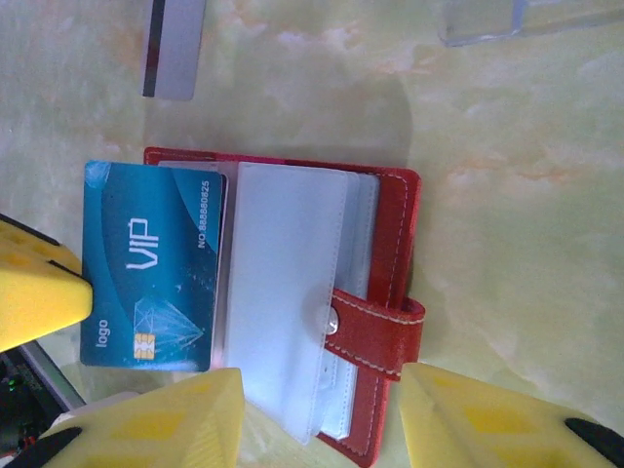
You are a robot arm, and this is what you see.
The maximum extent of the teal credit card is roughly three inches.
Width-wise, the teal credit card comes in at two inches.
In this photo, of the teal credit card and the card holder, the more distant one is the teal credit card.
